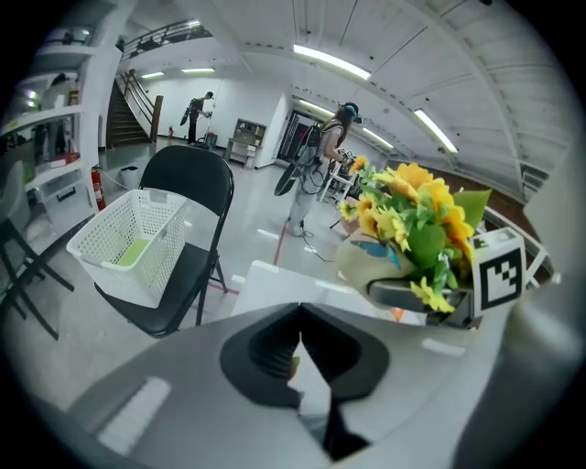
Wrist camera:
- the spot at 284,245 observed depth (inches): 57
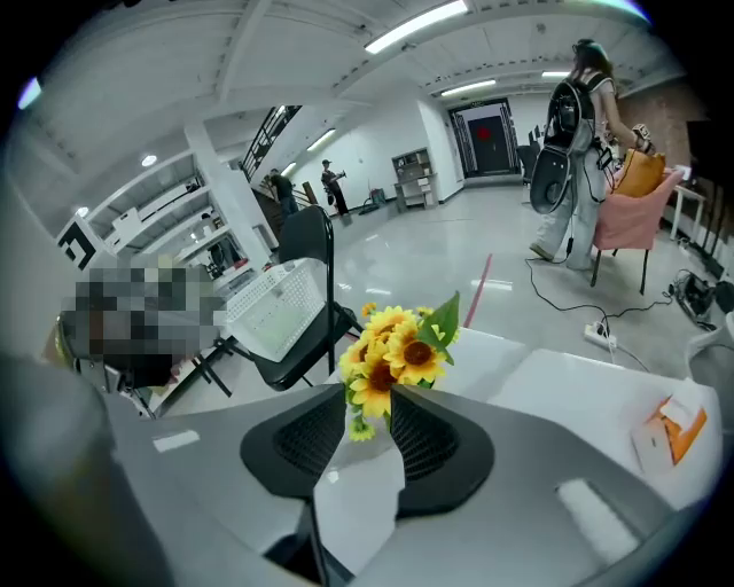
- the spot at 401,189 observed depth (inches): 142
